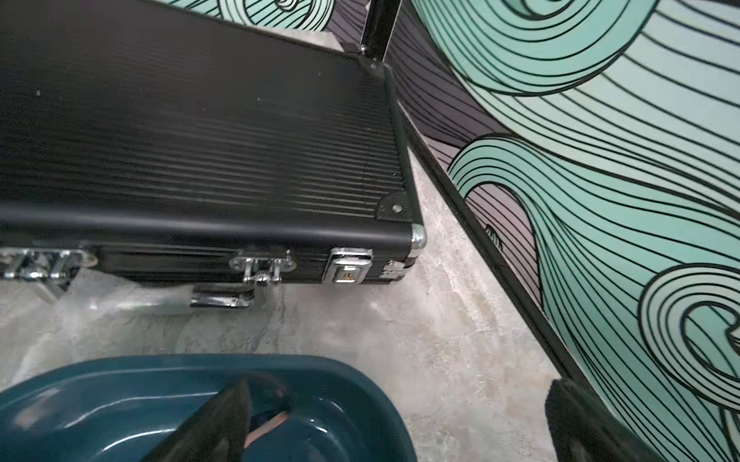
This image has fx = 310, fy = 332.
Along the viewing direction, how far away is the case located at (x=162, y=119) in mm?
198
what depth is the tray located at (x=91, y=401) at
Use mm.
147
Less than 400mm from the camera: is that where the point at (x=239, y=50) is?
Yes
